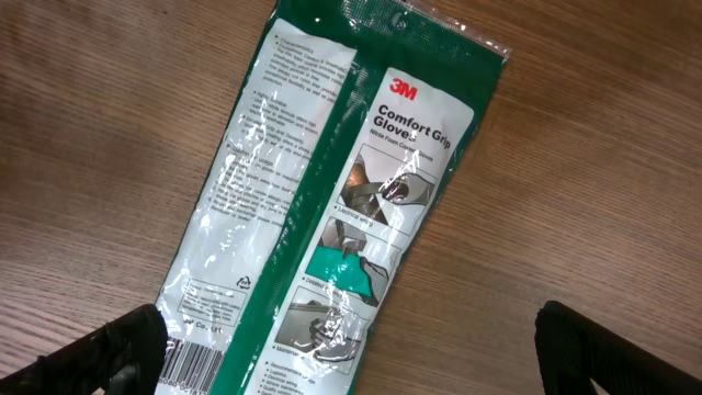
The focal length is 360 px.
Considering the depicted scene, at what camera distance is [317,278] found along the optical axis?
0.22 m

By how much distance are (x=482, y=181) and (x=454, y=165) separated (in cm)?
2.3

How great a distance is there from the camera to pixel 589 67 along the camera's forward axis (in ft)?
0.76

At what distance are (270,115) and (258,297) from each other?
108 millimetres

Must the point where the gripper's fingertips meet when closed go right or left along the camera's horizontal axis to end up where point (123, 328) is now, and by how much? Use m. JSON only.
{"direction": "left", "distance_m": 0.049}

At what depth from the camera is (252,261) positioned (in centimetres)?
21.2

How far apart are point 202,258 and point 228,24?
0.14 m

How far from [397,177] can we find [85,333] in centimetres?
21.6

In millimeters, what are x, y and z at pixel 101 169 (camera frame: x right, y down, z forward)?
(-150, -17, 211)

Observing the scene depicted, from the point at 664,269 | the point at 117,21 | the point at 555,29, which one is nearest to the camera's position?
the point at 117,21

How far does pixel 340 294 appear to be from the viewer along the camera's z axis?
0.711 ft

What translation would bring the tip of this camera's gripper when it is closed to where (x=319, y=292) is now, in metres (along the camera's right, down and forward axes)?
(-0.019, 0.024, 0.121)

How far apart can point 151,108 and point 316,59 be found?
0.335ft

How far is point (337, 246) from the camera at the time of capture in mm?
215

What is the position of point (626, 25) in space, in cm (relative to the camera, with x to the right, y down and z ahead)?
(18.0, -11.3, 23.2)

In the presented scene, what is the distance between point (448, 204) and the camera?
232mm

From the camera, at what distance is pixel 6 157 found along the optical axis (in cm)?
20.6

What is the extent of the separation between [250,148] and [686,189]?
296 mm

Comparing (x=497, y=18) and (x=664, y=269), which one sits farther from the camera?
(x=664, y=269)

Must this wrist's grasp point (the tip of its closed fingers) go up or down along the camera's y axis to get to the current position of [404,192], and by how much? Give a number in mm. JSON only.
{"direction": "up", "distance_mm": 37}

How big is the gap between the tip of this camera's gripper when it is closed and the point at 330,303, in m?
0.13

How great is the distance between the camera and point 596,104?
0.23 metres

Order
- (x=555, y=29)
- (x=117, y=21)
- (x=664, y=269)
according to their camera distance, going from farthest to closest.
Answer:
(x=664, y=269)
(x=555, y=29)
(x=117, y=21)

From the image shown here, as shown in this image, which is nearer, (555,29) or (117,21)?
(117,21)

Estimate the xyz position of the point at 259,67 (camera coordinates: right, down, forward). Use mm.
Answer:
(-53, -74, 202)

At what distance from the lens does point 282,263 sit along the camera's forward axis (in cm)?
21.3

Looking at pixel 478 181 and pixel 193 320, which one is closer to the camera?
pixel 193 320
